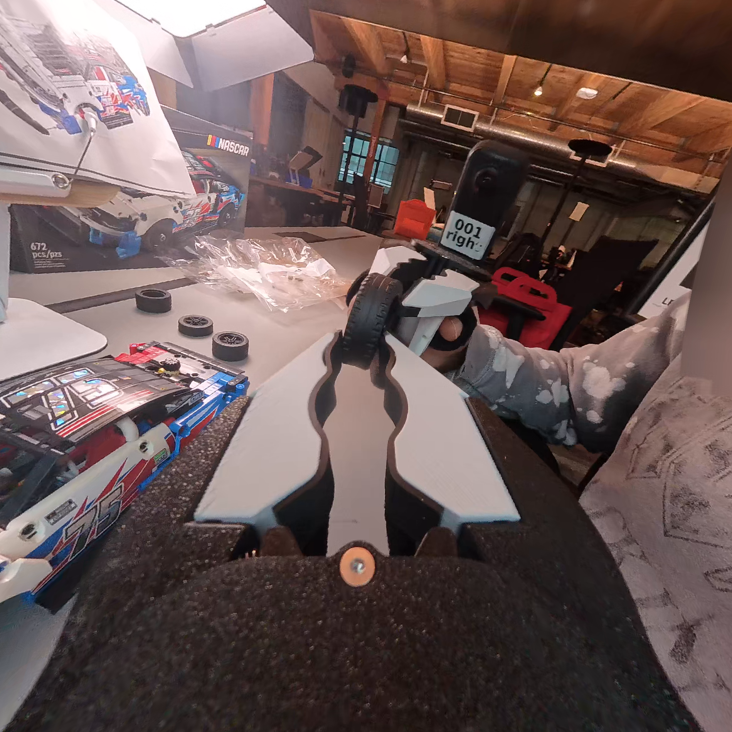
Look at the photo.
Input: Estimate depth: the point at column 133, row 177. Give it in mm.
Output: Around 357 mm.
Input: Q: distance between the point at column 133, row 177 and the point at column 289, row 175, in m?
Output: Around 3.471 m.
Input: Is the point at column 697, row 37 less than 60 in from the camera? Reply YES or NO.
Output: NO.
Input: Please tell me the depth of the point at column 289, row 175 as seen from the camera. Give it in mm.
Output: Around 3277 mm.
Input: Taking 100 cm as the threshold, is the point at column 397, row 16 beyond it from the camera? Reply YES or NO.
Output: YES.
